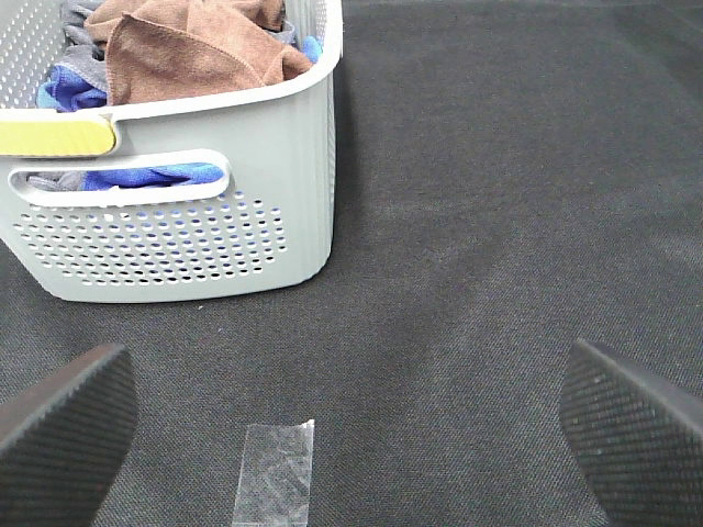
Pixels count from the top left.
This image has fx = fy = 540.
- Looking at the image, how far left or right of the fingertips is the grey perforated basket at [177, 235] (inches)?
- From here, 4.3 inches to the left.
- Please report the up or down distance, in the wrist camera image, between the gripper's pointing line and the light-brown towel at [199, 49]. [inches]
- 2.3 inches up in the wrist view.
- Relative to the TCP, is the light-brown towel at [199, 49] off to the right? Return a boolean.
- False
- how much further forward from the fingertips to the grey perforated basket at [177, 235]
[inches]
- Something like 9.2 inches.
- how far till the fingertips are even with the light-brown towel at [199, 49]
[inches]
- 14.5 inches ahead.
